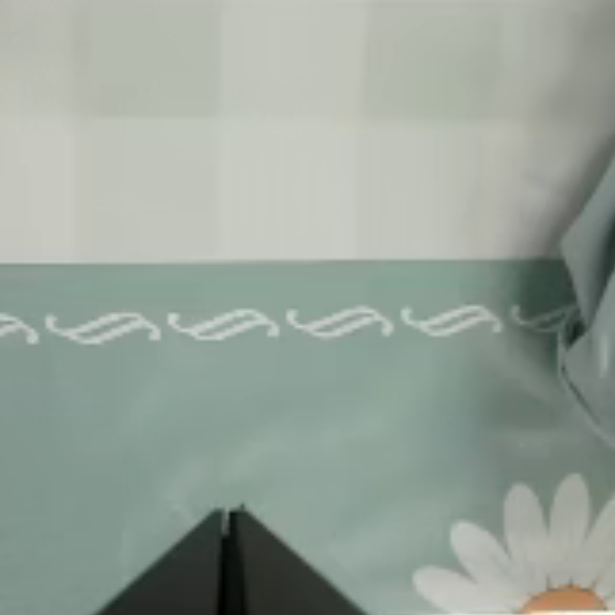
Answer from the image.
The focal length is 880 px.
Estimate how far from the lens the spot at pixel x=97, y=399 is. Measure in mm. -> 265 mm
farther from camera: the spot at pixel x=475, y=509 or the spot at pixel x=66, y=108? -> the spot at pixel x=475, y=509
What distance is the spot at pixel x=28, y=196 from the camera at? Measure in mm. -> 248 mm
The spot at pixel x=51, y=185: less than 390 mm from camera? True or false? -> true
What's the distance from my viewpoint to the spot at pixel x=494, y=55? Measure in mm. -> 273 mm
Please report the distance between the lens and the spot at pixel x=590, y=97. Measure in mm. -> 283 mm
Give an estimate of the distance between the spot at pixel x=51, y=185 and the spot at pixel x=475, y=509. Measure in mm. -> 178 mm
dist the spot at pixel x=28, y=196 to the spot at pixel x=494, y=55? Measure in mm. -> 144 mm
